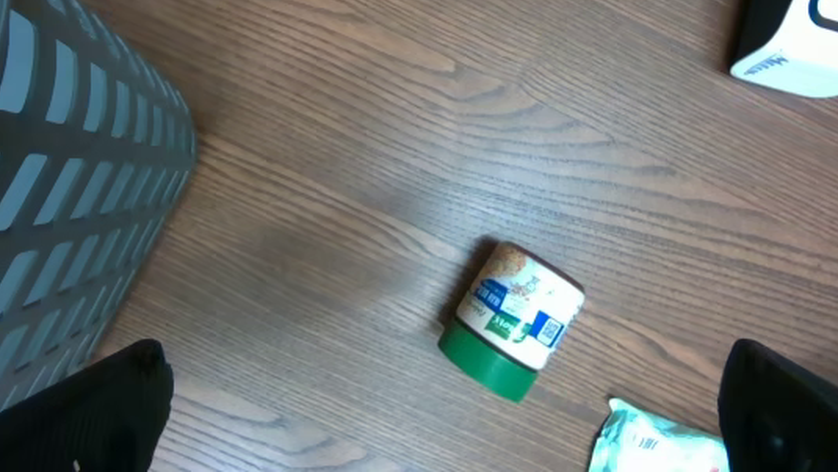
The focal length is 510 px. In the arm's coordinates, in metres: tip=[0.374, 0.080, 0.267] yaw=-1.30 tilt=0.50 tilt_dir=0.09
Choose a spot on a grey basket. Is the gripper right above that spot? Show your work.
Grey basket: pixel (57, 159)
Where the gripper would land: (379, 249)
Gap right in the picture ~ -0.107 m
Gap up in the picture ~ 0.044 m
Picture right, in the arm's axes = (cos(yaw), sin(yaw)) = (cos(-1.30), sin(-1.30)) = (0.267, -0.964)
Picture up, in the arm's axes = (-sin(yaw), cos(yaw)) = (0.964, 0.267)
Move = gap right * picture right + gap up * picture up = -0.107 * (0.267, -0.964) + 0.044 * (0.964, 0.267) = (0.014, 0.115) m
Target = tip + move = (0.374, 0.080) + (0.014, 0.115) = (0.388, 0.195) m
Distance to move = sqrt(0.014**2 + 0.115**2) = 0.116 m
Lined up (within 0.02 m)? 0.116 >= 0.02, so no
